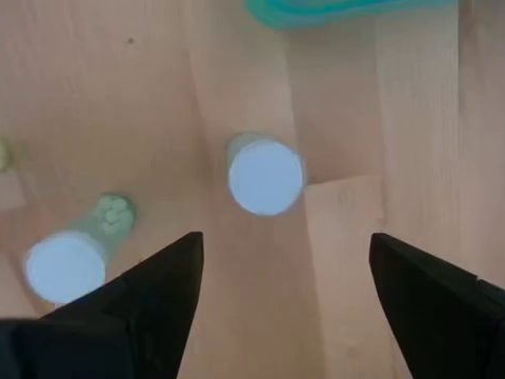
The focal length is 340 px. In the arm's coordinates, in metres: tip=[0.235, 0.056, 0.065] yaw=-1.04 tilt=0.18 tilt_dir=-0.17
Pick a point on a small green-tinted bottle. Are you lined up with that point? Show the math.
Small green-tinted bottle: pixel (265, 175)
Going straight down, the gripper lands at: (258, 193)
Error right in the picture: about -0.007 m, after correcting for the viewing angle (in raw pixels, the point is right of the landing spot)
Error up in the picture: about 0.022 m
Picture right, in the arm's axes = (cos(yaw), sin(yaw)) = (cos(-1.04), sin(-1.04)) = (0.506, -0.862)
Picture up, in the arm's axes = (-sin(yaw), cos(yaw)) = (0.862, 0.506)
Move = error right * picture right + error up * picture up = -0.007 * (0.506, -0.862) + 0.022 * (0.862, 0.506) = (0.015, 0.017) m
New position = tip + move = (0.235, 0.056) + (0.015, 0.017) = (0.250, 0.073) m
Length of the move = sqrt(0.015^2 + 0.017^2) = 0.023 m
Lined up (within 0.02 m)? 0.023 >= 0.02, so no
